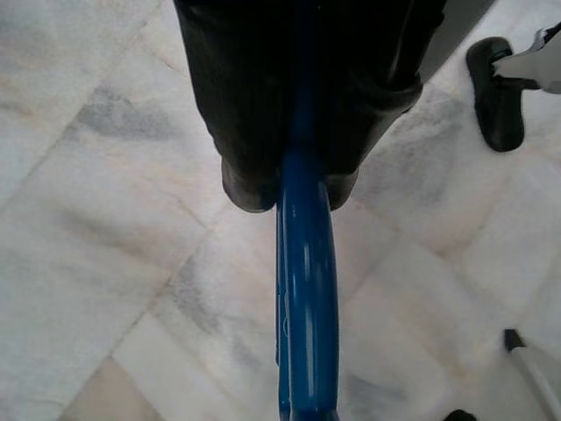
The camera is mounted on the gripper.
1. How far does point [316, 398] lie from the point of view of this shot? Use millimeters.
60
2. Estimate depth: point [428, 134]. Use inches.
23.3
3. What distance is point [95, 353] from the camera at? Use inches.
24.2
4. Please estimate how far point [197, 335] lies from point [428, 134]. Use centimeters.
52.8
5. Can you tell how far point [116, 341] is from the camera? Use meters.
0.614
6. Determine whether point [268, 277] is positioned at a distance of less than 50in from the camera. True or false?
true
